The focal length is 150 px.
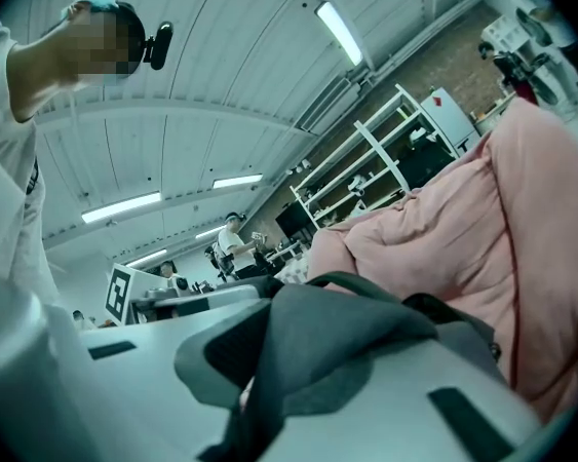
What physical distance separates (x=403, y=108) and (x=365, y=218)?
346.8cm

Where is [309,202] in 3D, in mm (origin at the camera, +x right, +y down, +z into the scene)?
(480, -651, 3534)

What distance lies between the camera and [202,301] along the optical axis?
0.114 meters

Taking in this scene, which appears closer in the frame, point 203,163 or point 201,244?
point 203,163

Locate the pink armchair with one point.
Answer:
(495, 214)

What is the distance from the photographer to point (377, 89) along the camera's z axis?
2244mm

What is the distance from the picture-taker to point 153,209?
2.346 metres

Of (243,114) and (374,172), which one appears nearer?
(243,114)

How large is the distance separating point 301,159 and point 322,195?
1.195 metres

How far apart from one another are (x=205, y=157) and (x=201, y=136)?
0.499 metres

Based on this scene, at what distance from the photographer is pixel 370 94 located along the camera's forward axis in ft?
7.781

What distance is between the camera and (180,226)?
3.903 metres

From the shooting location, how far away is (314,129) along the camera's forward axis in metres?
2.939

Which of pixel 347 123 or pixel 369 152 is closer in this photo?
pixel 369 152

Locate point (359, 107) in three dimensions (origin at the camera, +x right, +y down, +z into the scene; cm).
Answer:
(155.9, -261.2, 260.0)

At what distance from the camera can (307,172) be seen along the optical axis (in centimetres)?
367.7

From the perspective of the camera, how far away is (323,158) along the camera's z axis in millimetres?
3525

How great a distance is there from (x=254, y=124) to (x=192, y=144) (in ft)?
3.578
